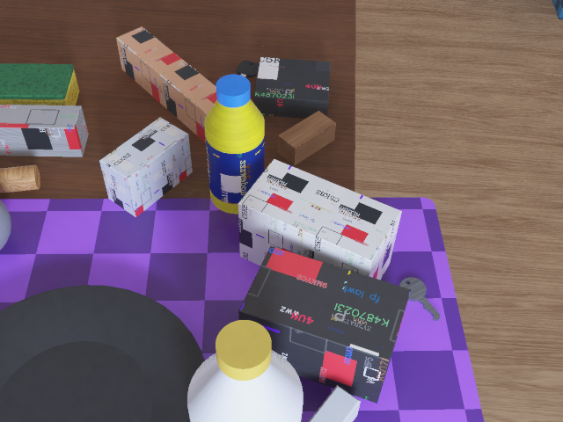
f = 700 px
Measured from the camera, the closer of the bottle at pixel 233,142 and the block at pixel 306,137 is the bottle.
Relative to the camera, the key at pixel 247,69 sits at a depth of 848 mm.
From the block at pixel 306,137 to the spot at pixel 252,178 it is 101 mm.
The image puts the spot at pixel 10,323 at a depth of 591 mm.
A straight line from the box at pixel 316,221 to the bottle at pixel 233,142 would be 106 mm long.
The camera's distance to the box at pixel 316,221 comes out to 592 mm.
